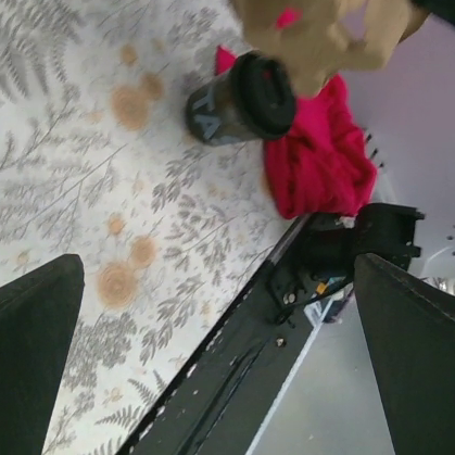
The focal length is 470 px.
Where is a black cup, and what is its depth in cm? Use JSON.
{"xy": [242, 106], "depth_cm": 44.0}
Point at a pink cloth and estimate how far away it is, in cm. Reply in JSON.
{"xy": [321, 173], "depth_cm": 62.1}
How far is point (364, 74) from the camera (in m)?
0.79
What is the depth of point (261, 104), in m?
0.44
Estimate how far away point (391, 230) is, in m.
0.53
